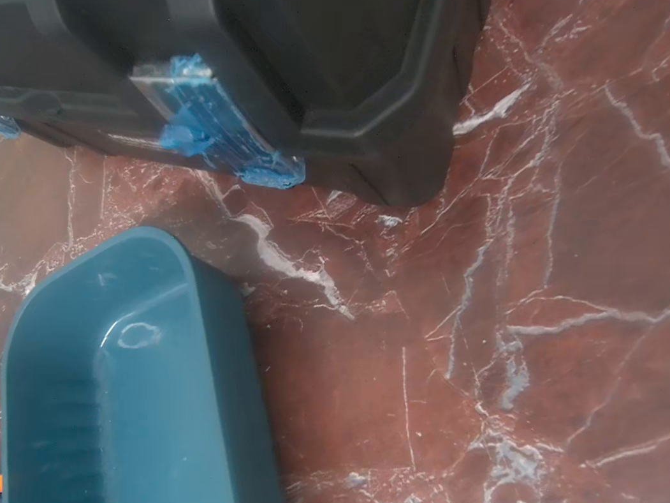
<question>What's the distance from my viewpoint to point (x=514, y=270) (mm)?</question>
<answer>227 millimetres</answer>
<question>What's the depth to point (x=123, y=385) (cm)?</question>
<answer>31.2 centimetres</answer>
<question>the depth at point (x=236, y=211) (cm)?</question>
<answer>31.3 centimetres</answer>
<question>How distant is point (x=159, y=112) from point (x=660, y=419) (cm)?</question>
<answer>25.1 centimetres</answer>
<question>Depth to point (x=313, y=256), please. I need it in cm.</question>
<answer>27.8 centimetres</answer>
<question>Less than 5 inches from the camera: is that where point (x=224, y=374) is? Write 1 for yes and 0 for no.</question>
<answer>0</answer>
